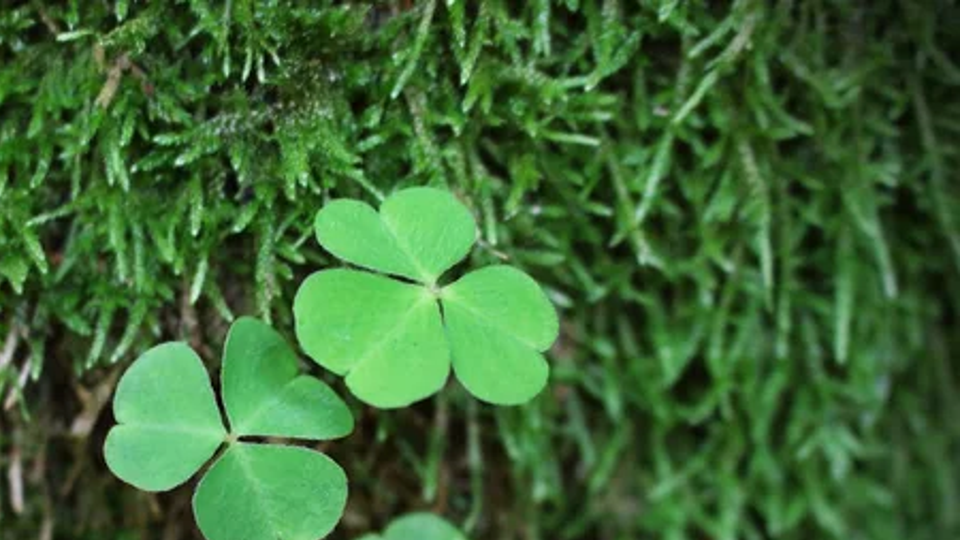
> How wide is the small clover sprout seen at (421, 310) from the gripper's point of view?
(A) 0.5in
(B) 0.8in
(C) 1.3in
(C) 1.3in
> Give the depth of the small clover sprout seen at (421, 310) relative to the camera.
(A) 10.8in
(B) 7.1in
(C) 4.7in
(B) 7.1in
